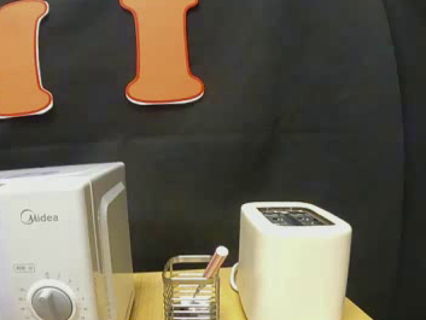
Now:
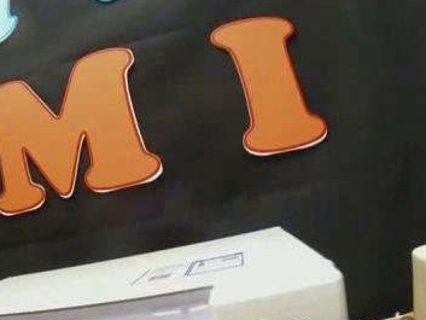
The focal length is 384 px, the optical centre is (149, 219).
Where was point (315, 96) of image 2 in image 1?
[200, 61]
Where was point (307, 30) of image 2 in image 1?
[210, 4]
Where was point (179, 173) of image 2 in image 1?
[67, 110]
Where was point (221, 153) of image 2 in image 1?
[106, 99]
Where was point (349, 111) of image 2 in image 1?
[229, 78]
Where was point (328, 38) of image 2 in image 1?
[229, 13]
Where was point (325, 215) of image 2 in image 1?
[188, 164]
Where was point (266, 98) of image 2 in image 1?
[154, 57]
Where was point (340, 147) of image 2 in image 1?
[214, 108]
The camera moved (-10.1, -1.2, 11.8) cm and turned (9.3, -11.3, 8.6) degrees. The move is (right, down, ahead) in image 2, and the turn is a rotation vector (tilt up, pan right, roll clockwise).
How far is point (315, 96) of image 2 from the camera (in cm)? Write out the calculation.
Same point in image 1: (200, 61)
Lens distortion: too large to triangulate
Estimated depth ~ 60.3 cm
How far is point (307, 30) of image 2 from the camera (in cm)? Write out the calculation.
Same point in image 1: (210, 4)
Lens distortion: too large to triangulate
Estimated depth ~ 59.7 cm
